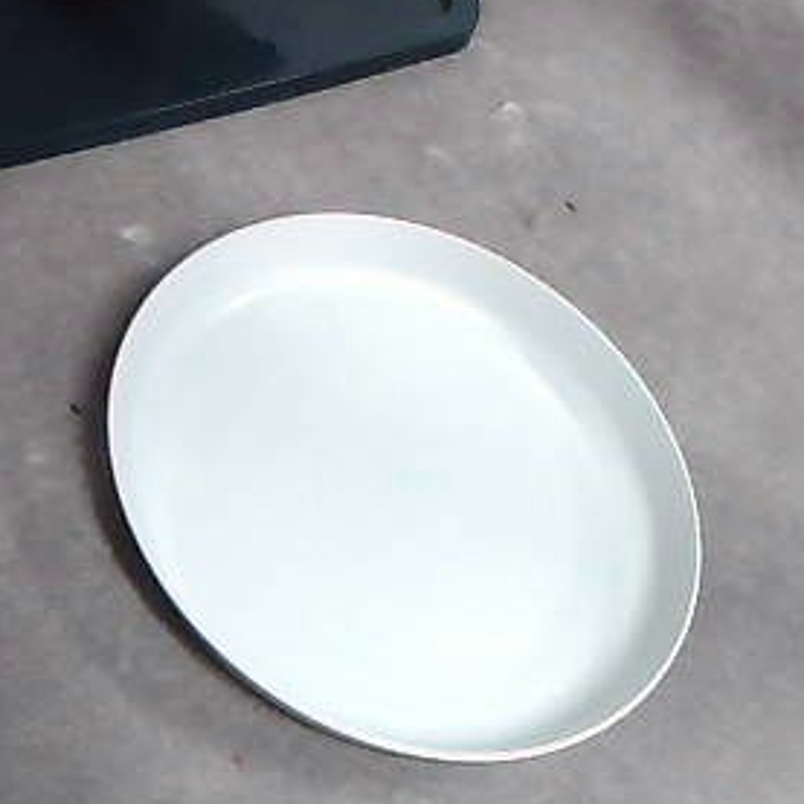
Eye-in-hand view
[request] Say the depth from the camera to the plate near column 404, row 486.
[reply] 15.9in
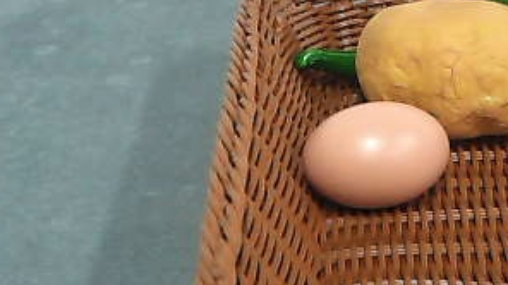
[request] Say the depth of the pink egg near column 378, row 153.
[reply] 12.0in
